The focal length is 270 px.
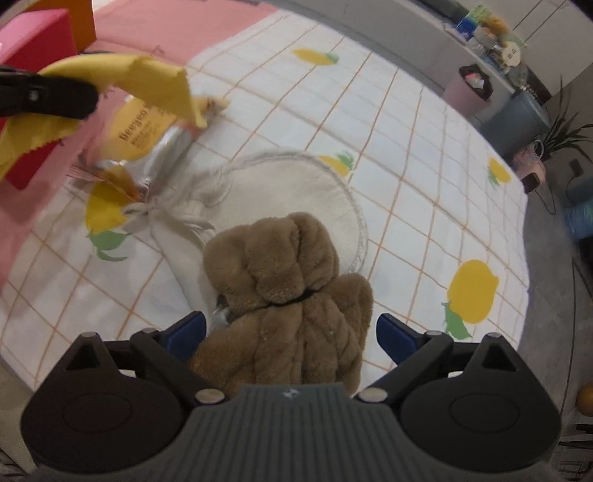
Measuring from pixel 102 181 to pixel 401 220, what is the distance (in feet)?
0.826

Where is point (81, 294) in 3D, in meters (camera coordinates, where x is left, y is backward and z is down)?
(0.141, -0.147, 0.030)

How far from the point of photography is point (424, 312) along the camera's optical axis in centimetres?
21.3

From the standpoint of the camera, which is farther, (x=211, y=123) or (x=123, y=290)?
(x=211, y=123)

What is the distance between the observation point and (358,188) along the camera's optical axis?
0.233 m

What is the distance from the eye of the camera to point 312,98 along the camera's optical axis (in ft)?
0.849

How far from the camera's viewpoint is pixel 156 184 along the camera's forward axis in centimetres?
18.0

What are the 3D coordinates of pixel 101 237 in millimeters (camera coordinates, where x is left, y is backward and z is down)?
(133, -162, -8)

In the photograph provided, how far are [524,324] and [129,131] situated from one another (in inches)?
18.24

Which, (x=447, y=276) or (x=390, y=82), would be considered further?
(x=390, y=82)

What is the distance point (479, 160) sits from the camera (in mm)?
318

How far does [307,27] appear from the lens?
12.37 inches

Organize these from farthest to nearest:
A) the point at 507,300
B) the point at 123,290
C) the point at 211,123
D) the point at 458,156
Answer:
the point at 458,156 → the point at 507,300 → the point at 211,123 → the point at 123,290

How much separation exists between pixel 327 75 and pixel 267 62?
7.2 cm

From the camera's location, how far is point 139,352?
7.1 cm

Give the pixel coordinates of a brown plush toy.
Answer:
[289, 282]

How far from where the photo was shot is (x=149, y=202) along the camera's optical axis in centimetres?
17.9

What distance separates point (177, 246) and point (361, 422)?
6.34 inches
